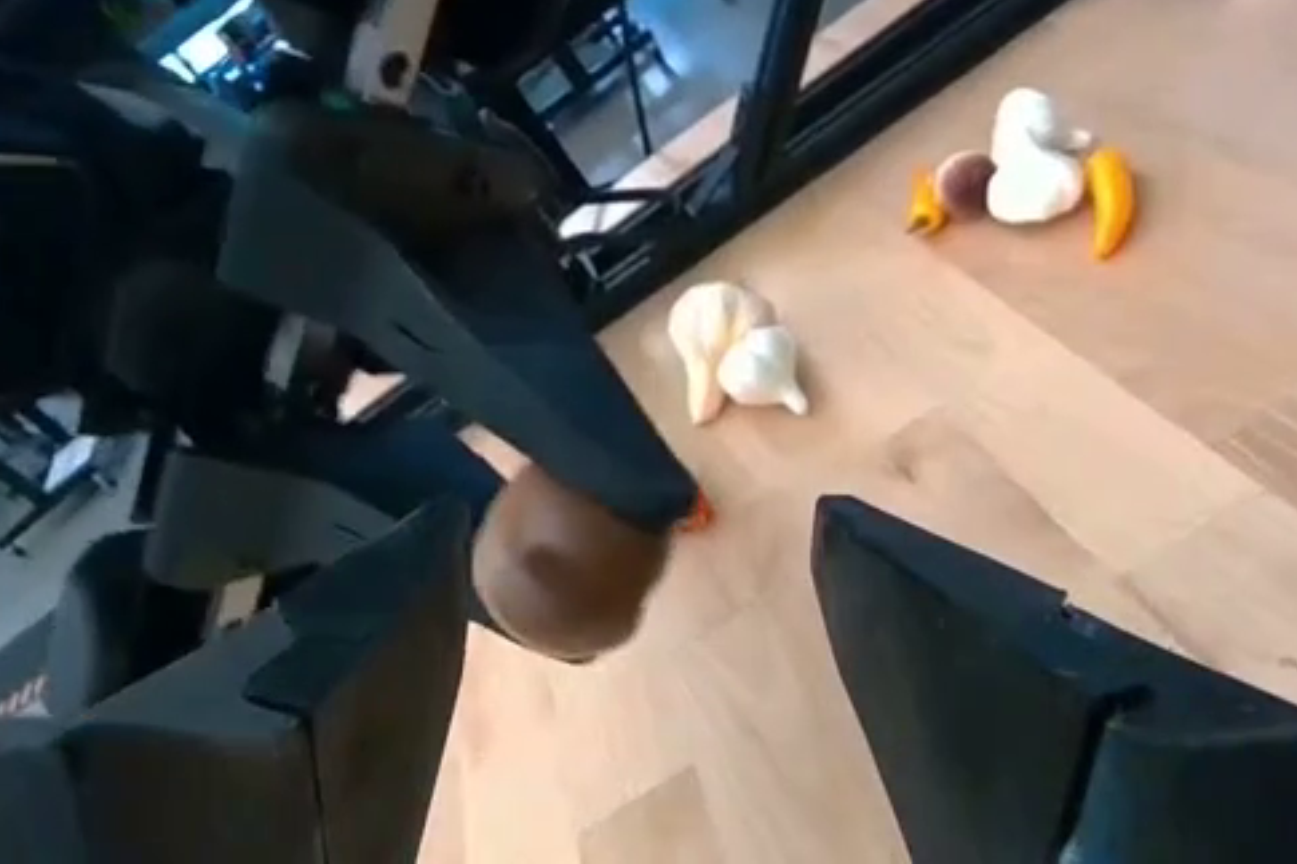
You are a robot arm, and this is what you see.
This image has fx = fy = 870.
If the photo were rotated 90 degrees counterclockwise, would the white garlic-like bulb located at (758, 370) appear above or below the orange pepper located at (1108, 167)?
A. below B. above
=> A
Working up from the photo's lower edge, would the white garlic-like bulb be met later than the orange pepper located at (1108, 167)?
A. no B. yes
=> A
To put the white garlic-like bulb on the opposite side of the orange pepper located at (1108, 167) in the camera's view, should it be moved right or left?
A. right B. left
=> A
